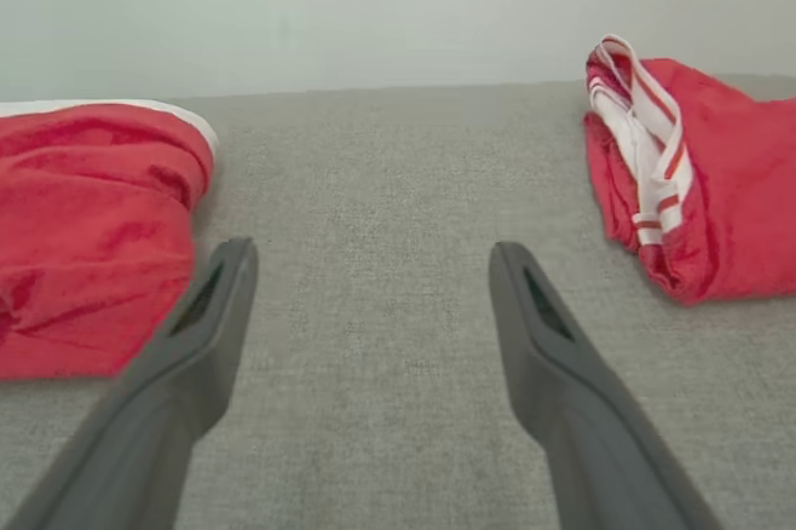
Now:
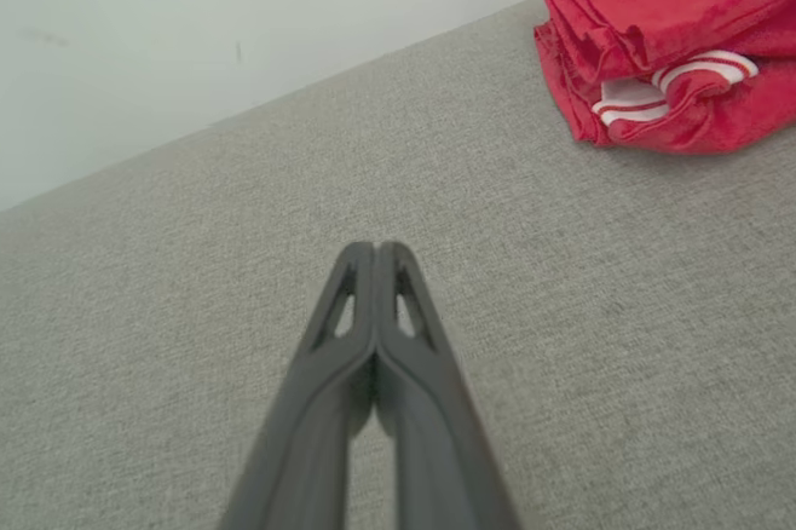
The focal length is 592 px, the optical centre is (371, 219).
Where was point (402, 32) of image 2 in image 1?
[446, 69]
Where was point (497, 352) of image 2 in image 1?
[488, 421]
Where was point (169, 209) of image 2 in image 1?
hidden
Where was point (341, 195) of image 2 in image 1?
[364, 211]
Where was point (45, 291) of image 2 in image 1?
hidden
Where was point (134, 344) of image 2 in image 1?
hidden
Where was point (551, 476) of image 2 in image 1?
out of view
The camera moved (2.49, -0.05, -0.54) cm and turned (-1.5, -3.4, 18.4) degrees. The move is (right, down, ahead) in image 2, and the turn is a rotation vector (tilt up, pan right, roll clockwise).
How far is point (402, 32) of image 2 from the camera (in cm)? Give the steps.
Same point in image 1: (446, 69)
Lens distortion: small
Corrected for the turn = (446, 69) rotated by (1.5, 3.4, -18.4) degrees = (427, 30)
Disparity in x = 427 - 402 = 25 px
Pixels from centre = 427 - 371 = 56 px
Depth = (focal length * move right - pixels from centre * move ahead) / disparity = (592 * 2.49 - 56 * (-0.54)) / 25 = (1474.08 - (-30.24)) / 25 = 1504.32 / 25 = 60.2 cm
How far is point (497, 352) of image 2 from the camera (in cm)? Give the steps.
Same point in image 1: (488, 421)
Lens distortion: small
Corrected for the turn = (488, 421) rotated by (1.5, 3.4, -18.4) degrees = (580, 354)
Disparity in x = 580 - 497 = 83 px
Pixels from centre = 580 - 371 = 209 px
Depth = (focal length * move right - pixels from centre * move ahead) / disparity = (592 * 2.49 - 209 * (-0.54)) / 83 = (1474.08 - (-112.86)) / 83 = 1586.94 / 83 = 19.1 cm
